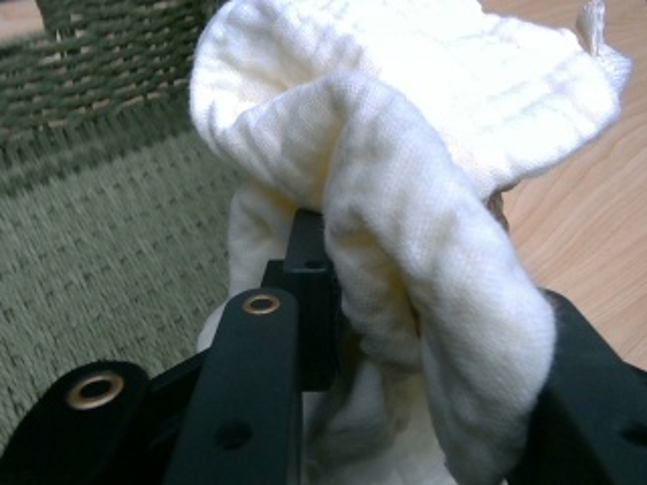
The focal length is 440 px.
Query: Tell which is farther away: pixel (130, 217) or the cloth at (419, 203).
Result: Pixel (130, 217).
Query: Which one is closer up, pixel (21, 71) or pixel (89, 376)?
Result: Pixel (89, 376).
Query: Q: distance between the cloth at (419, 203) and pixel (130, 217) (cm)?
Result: 24.9 cm.
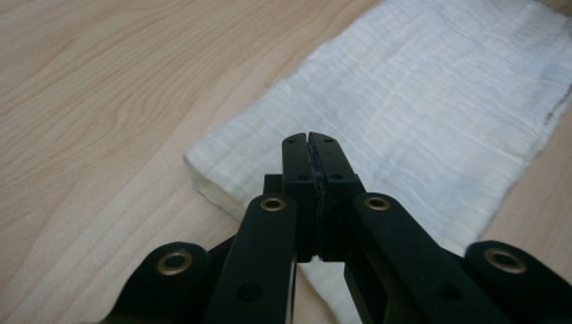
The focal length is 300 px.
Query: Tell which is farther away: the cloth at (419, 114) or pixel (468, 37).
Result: Pixel (468, 37).
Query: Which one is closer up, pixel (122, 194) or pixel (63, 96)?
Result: Pixel (122, 194).
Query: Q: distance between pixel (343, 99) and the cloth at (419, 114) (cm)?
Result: 5.0 cm.
